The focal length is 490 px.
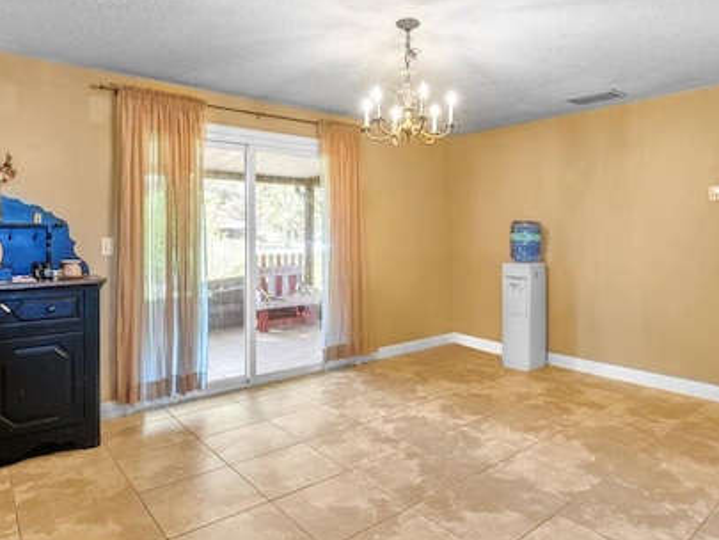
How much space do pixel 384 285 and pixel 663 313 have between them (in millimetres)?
2721

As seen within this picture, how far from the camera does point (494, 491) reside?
9.06 ft

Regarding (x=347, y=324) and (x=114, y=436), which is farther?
(x=347, y=324)

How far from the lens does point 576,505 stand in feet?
8.55

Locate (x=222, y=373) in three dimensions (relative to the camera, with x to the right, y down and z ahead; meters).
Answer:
(-1.21, 0.91, 4.56)

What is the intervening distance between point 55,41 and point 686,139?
4837 mm

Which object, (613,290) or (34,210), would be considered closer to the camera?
(34,210)

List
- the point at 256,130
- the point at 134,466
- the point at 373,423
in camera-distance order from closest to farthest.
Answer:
1. the point at 134,466
2. the point at 373,423
3. the point at 256,130

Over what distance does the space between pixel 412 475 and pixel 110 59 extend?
135 inches

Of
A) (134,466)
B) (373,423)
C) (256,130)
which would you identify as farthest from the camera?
(256,130)

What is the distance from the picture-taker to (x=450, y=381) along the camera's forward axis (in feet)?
15.5

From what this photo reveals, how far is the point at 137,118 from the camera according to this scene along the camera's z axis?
12.5 feet

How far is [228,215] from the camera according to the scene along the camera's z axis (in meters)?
4.46

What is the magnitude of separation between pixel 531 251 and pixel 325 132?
2.48m

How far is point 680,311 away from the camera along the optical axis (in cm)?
417

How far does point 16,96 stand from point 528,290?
181 inches

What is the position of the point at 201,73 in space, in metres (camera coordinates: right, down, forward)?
(-1.21, -1.52, 3.73)

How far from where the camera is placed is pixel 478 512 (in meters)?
2.57

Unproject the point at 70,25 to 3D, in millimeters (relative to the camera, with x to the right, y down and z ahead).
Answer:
(-1708, -1453, 2878)

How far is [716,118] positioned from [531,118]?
1.67 meters

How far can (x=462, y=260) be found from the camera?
6093 mm

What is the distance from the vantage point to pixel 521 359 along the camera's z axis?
198 inches

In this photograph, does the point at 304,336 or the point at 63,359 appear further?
the point at 304,336
